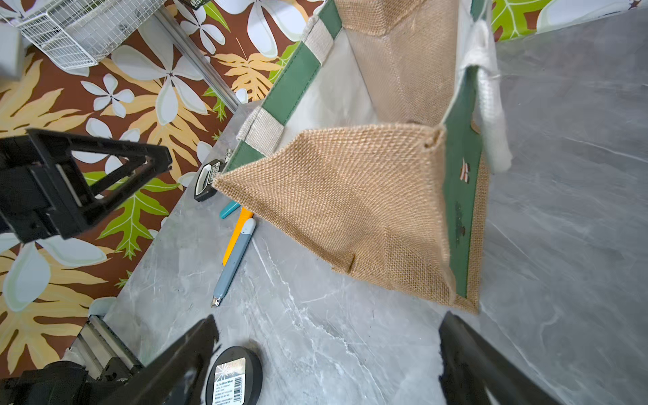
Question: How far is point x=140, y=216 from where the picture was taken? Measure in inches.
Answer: 25.7 in

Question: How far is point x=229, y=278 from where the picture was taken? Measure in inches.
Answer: 16.5 in

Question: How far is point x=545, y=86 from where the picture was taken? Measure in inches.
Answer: 13.5 in

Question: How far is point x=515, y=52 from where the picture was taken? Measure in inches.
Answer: 15.7 in

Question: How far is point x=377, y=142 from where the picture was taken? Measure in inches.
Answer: 4.6 in

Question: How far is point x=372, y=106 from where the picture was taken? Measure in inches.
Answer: 14.3 in

